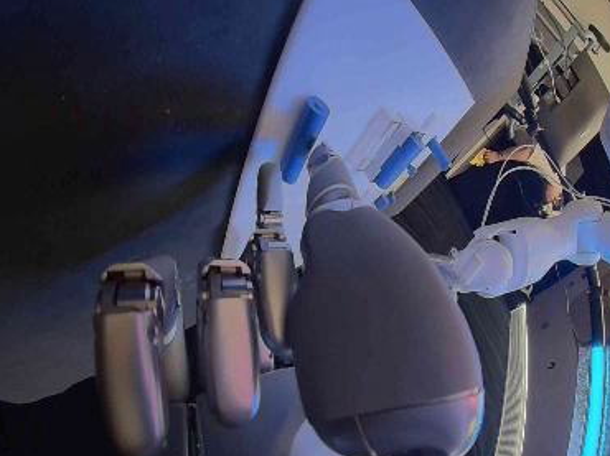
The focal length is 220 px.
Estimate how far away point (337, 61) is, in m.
0.107
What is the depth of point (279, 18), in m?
0.076
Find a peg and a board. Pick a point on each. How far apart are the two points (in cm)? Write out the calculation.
Peg: pixel (302, 139), depth ≈ 12.2 cm
Board: pixel (355, 58), depth ≈ 11.2 cm
Difference across the image ≈ 4.9 cm
Depth difference = 12.2 - 11.2 = 1.0 cm
Straight-line distance = sqrt(difference across the image^2 + depth difference^2) = sqrt(4.9^2 + 1.0^2) = 5.0 cm
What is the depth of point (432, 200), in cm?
204.6
